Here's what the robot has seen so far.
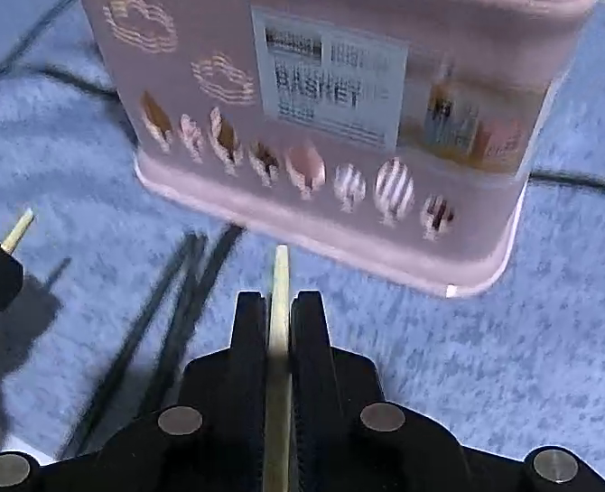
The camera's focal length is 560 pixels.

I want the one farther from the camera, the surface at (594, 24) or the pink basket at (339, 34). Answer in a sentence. Of the surface at (594, 24) and the pink basket at (339, 34), the more remote from the camera is the surface at (594, 24).
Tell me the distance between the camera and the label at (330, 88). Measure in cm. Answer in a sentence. From the lens, the label at (330, 88) is about 13.2 centimeters away.
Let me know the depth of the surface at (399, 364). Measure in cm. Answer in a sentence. From the viewpoint of this photo, the surface at (399, 364) is 16.5 centimeters away.
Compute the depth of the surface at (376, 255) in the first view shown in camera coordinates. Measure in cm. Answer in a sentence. The range from the camera to the surface at (376, 255) in the first view shown is 18.1 centimeters.
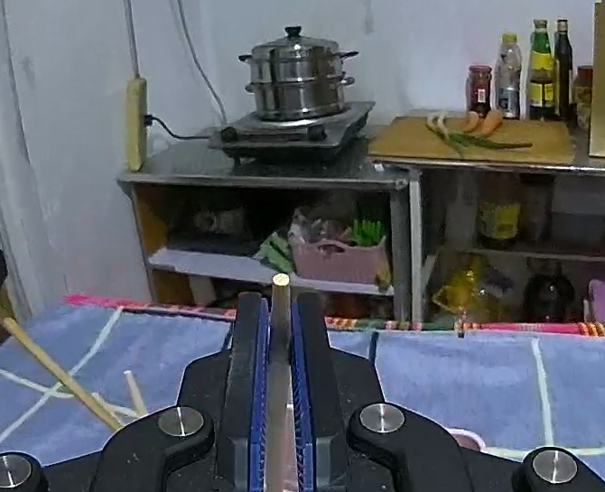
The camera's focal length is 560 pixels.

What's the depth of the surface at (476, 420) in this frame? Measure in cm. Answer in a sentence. From where the picture was taken, the surface at (476, 420) is about 45.8 centimeters away.
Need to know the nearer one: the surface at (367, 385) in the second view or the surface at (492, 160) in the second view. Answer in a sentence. Between the surface at (367, 385) in the second view and the surface at (492, 160) in the second view, the one more in the foreground is the surface at (367, 385) in the second view.
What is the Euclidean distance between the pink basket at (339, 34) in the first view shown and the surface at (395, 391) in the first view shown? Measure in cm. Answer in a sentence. The distance separating the pink basket at (339, 34) in the first view shown and the surface at (395, 391) in the first view shown is roughly 10.2 centimeters.
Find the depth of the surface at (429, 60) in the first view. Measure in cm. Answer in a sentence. The estimated depth of the surface at (429, 60) in the first view from the camera is 11.2 centimeters.
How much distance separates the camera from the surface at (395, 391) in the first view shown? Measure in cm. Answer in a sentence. The surface at (395, 391) in the first view shown appears at a camera distance of 16.1 centimeters.
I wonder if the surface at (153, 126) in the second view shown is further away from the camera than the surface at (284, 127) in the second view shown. Yes.
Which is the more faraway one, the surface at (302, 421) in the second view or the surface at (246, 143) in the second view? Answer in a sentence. Of the surface at (302, 421) in the second view and the surface at (246, 143) in the second view, the more distant from the viewpoint is the surface at (246, 143) in the second view.
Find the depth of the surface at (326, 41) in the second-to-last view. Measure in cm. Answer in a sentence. The camera depth at the surface at (326, 41) in the second-to-last view is 11.9 centimeters.
